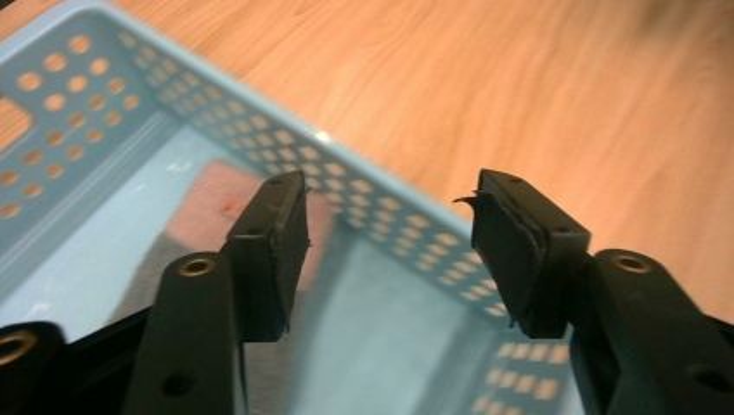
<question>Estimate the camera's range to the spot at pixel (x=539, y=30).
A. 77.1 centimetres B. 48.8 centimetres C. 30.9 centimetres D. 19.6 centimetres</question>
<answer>C.</answer>
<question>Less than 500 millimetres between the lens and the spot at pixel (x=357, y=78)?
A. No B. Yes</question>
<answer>B.</answer>
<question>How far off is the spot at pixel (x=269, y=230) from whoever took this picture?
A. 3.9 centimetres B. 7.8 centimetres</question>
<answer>B.</answer>
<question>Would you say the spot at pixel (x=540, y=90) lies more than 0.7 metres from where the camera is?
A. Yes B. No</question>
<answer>B.</answer>
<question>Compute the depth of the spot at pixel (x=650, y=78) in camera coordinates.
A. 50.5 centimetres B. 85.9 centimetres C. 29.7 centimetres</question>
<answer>C.</answer>
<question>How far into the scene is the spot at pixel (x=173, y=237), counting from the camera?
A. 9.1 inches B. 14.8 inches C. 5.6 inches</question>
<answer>A.</answer>
